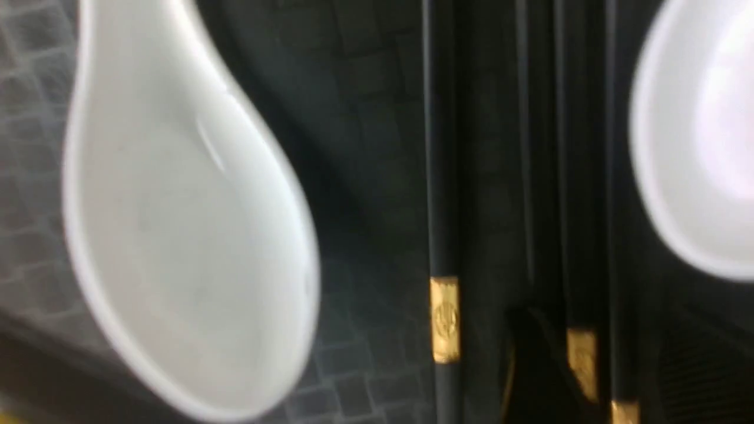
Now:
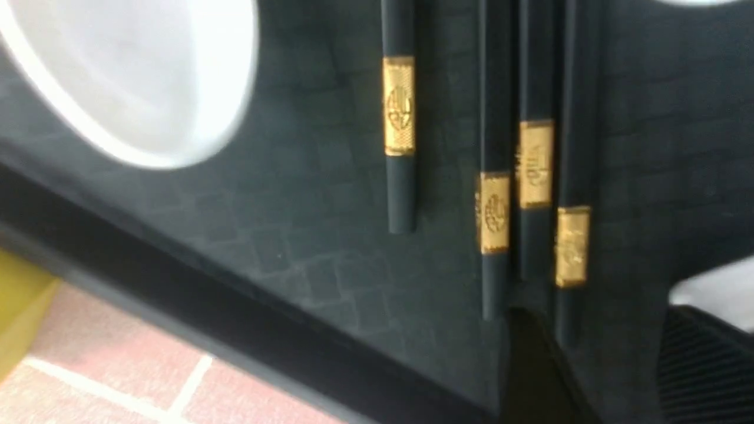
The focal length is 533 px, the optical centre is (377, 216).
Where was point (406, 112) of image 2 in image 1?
[452, 323]
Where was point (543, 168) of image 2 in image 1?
[589, 368]
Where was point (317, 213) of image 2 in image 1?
[371, 409]
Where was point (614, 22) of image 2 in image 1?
[645, 233]
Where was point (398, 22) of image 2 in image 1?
[443, 245]
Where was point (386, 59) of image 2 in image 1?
[433, 278]
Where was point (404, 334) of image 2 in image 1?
out of view
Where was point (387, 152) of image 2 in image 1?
[435, 356]
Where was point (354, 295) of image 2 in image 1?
out of view
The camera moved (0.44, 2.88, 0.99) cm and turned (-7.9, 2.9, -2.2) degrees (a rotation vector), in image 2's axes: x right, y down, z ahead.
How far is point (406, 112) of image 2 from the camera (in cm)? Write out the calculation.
Match in image 1: (452, 323)
Lens distortion: small
Without the rotation = (452, 323) rotated by (7.9, -2.9, 2.2) degrees = (421, 250)
Parallax in y = 250 − 112 = 138 px
Pixels from centre = 250 − 216 = 34 px
Depth = (focal length × move down − pixels from centre × move ahead) ÷ parallax = (533 × 2.88 − 34 × 0.99) ÷ 138 = (1535.04 − 33.66) ÷ 138 = 1501.38 ÷ 138 = 10.9 cm
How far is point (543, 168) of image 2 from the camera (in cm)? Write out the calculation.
Match in image 1: (589, 368)
Lens distortion: small
Without the rotation = (589, 368) rotated by (7.9, -2.9, 2.2) degrees = (548, 296)
Parallax in y = 296 − 168 = 128 px
Pixels from centre = 296 − 216 = 80 px
Depth = (focal length × move down − pixels from centre × move ahead) ÷ parallax = (533 × 2.88 − 80 × 0.99) ÷ 128 = (1535.04 − 79.2) ÷ 128 = 1455.84 ÷ 128 = 11.4 cm
